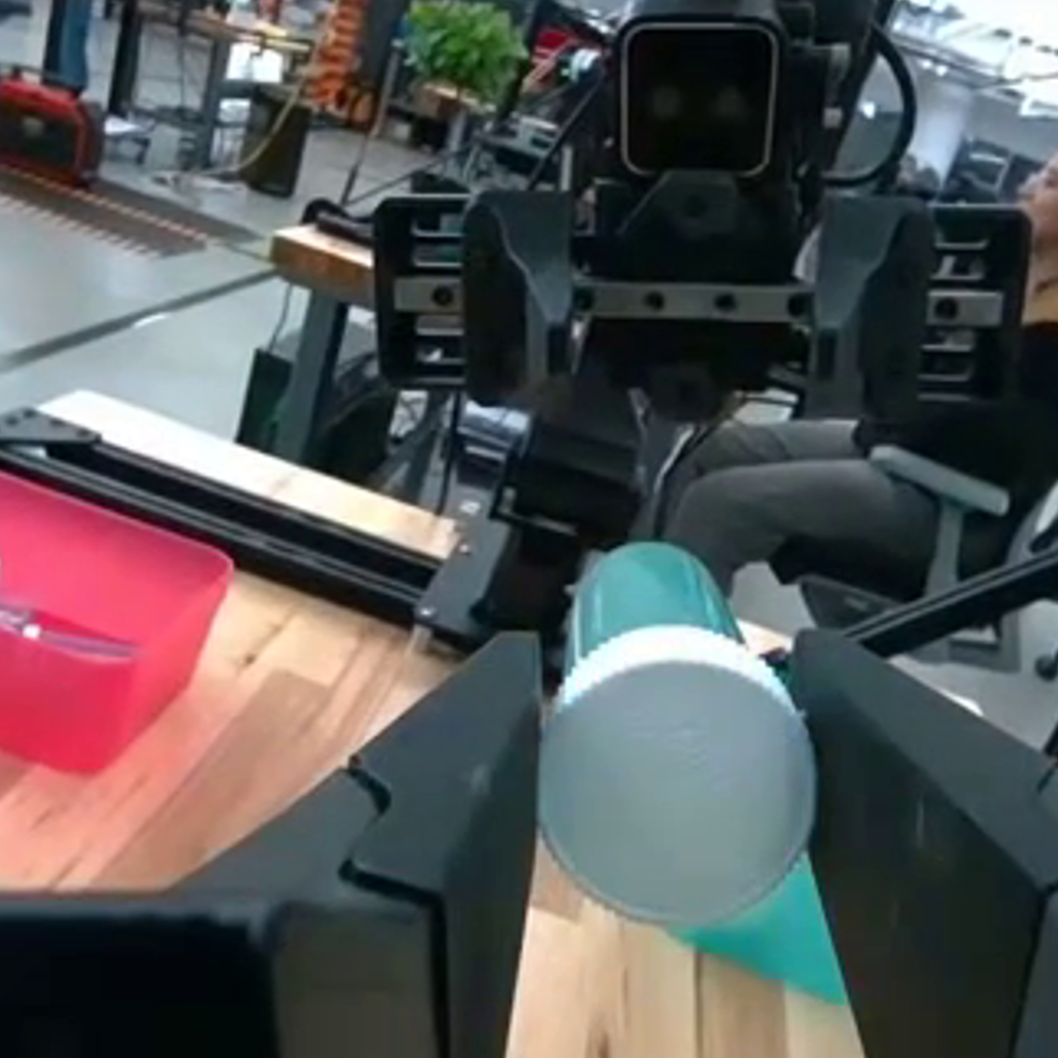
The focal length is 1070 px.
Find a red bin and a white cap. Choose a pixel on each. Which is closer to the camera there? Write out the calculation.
Red bin: at (103, 576), depth ≈ 57.1 cm
White cap: at (675, 757), depth ≈ 9.3 cm
Compare the depths: 9.3 < 57.1
Answer: white cap
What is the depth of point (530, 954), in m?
0.468
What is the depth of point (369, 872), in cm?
6.0
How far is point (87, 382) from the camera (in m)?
3.106
